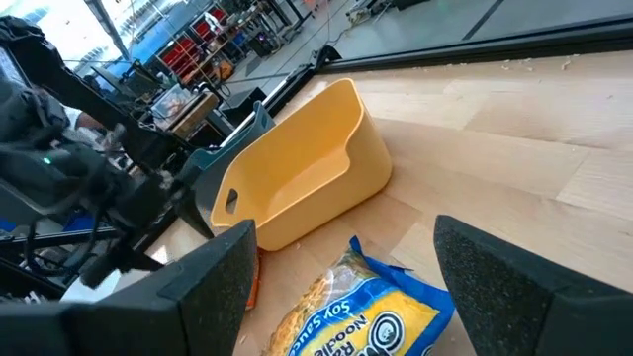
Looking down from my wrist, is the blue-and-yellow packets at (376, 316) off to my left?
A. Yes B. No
B.
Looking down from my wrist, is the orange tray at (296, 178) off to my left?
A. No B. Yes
B.
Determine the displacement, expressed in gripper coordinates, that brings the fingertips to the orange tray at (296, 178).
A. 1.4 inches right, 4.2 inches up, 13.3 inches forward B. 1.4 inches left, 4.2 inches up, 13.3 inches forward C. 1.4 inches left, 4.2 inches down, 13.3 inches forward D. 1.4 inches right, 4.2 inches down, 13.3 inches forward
C.
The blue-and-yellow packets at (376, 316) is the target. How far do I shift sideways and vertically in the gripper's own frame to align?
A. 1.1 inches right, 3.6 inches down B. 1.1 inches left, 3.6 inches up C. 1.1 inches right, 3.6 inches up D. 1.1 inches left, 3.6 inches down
A.
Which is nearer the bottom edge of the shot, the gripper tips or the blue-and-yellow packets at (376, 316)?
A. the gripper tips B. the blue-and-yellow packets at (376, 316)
B.
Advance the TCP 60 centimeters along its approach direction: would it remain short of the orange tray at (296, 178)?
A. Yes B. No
B.
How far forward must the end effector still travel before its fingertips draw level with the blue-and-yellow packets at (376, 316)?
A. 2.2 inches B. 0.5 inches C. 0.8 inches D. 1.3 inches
A.
